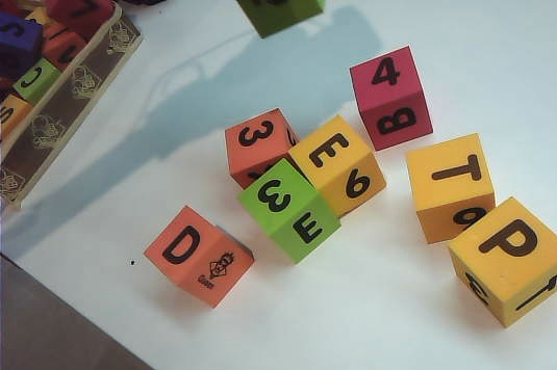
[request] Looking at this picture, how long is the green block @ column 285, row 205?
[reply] 69 mm
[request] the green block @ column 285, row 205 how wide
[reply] 47 mm
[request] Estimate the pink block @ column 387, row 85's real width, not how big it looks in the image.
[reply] 49 mm
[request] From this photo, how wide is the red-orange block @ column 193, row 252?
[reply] 70 mm
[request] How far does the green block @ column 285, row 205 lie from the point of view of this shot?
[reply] 350 mm
